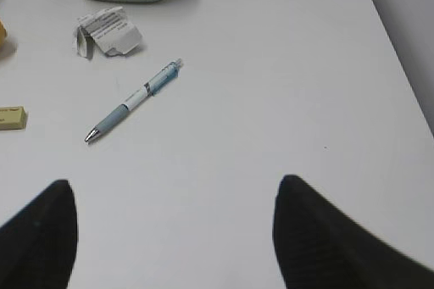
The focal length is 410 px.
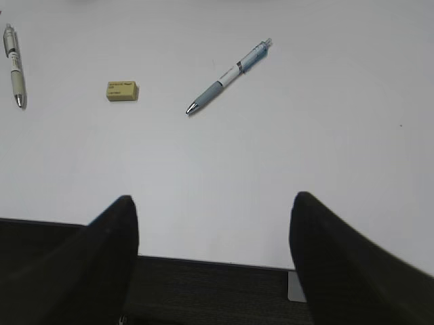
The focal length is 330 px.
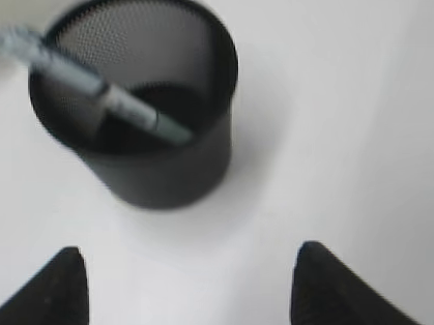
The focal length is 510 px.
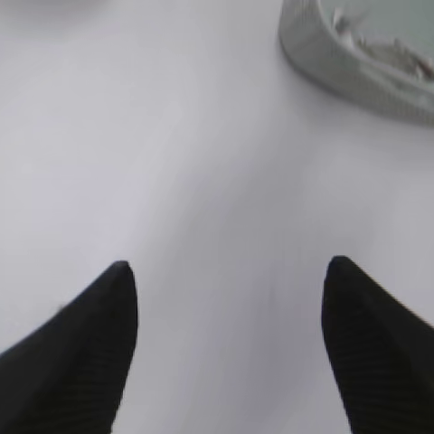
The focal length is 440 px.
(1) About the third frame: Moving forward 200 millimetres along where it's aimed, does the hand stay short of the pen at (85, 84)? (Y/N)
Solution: N.
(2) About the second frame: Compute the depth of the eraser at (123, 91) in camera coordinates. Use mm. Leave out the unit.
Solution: 385
